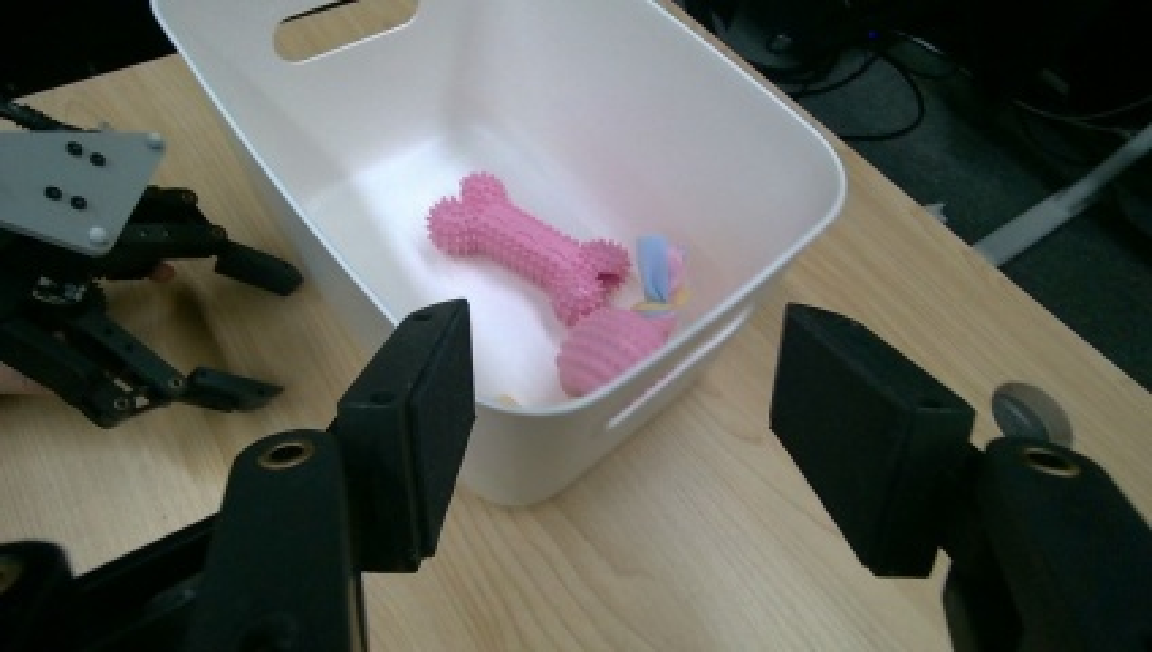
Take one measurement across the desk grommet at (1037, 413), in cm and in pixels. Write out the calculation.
True size ~ 4.5 cm
Endpoints: (993, 405), (1068, 419)
Size in the image = sqrt((1068 - 993)**2 + (419 - 405)**2) = 76 px
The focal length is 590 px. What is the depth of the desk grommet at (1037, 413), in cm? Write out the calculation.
Distance = focal length * true size / size in the image = 590 * 4.5 / 76 = 34.9 cm
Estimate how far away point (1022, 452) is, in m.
0.07
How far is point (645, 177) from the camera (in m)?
0.33
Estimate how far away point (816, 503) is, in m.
0.31
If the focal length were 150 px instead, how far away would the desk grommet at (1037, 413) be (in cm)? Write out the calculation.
Distance = focal length * true size / size in the image = 150 * 4.5 / 76 = 8.9 cm
